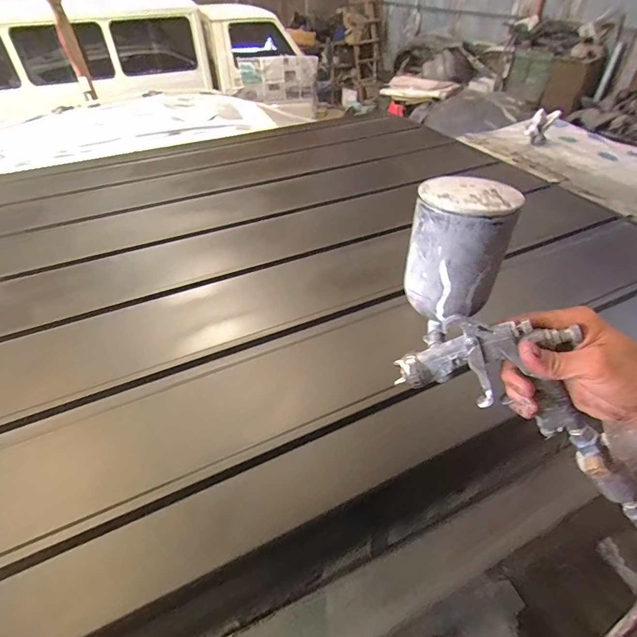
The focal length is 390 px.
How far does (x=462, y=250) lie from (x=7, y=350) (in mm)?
925

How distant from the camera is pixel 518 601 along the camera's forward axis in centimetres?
201.0

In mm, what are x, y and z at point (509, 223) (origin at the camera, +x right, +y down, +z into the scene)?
(140, -69, 285)

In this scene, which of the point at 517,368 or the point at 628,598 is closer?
the point at 517,368

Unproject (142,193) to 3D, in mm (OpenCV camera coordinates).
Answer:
(-681, -483, 1498)

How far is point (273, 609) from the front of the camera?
2.045ft

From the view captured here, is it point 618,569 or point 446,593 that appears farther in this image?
point 618,569

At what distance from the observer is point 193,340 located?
1.012 meters

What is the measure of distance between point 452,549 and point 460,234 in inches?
66.11

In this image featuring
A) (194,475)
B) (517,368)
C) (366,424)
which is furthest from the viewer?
(366,424)

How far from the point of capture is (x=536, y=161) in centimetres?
175.6

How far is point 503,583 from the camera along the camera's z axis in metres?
2.063

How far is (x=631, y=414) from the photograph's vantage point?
0.995ft

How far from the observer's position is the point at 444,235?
0.293 m

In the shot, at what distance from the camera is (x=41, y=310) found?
3.381ft

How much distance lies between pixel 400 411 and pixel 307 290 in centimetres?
46.5

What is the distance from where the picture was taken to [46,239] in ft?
3.734

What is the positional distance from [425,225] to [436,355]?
109mm

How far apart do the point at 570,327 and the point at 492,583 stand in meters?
2.386

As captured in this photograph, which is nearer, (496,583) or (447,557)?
(447,557)

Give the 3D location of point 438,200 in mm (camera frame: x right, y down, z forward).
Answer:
(89, -88, 288)

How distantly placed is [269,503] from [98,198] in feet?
4.253

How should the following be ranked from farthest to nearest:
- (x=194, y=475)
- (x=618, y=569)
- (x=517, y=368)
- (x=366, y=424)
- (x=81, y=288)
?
(x=618, y=569) > (x=81, y=288) > (x=366, y=424) > (x=194, y=475) > (x=517, y=368)
